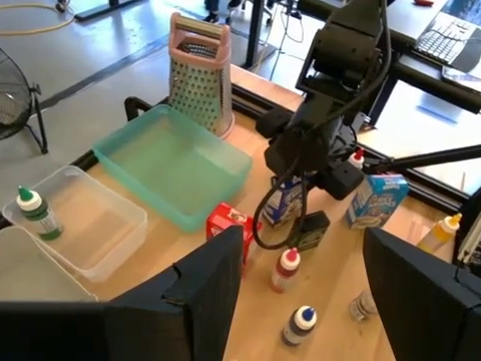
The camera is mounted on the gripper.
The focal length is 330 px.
Query: What's the along-axis gap between the gripper tips and the red box at pixel (223, 217)?
A) 0.334 metres B) 0.080 metres C) 0.039 metres D) 0.163 metres
Result: A)
Query: Sideways, where's the red box at pixel (223, 217) compared to the fingertips?
A) right 0.082 metres B) left 0.082 metres
Result: B)
